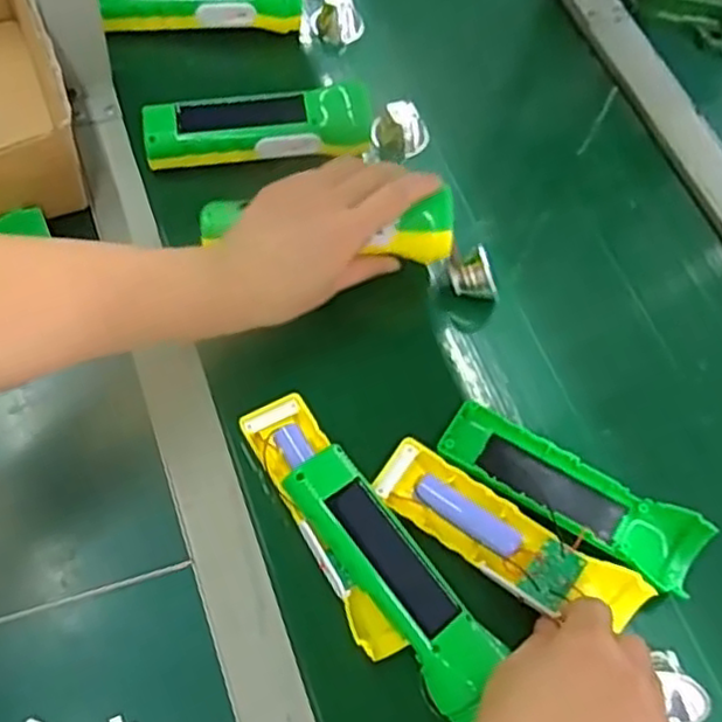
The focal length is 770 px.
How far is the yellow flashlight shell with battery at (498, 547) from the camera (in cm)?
44.3
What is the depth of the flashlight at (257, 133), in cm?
56.4
